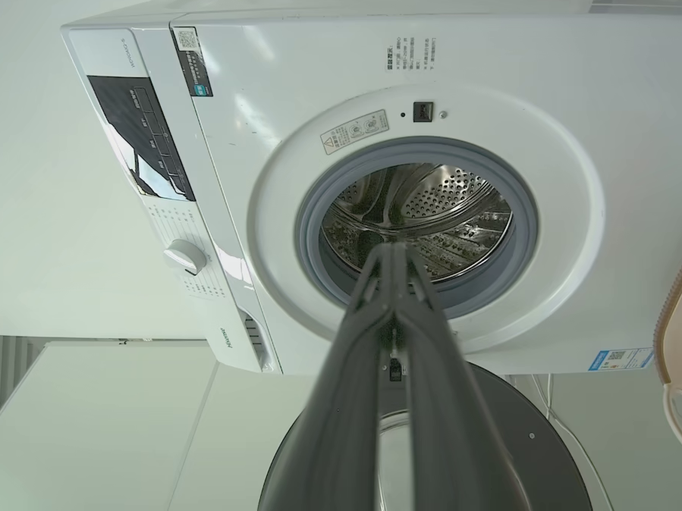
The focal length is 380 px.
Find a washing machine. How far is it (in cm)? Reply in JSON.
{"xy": [517, 123], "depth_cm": 42.2}
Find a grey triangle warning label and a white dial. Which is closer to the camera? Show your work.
Grey triangle warning label: pixel (369, 125), depth: about 42.5 cm
White dial: pixel (183, 255), depth: about 51.8 cm
Compare the depths: 42.5 < 51.8
Closer to the camera: grey triangle warning label
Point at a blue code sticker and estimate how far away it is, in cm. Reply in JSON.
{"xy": [615, 360], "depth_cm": 69.3}
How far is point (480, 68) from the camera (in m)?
0.37
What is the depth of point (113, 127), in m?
0.41
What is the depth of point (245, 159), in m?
0.43
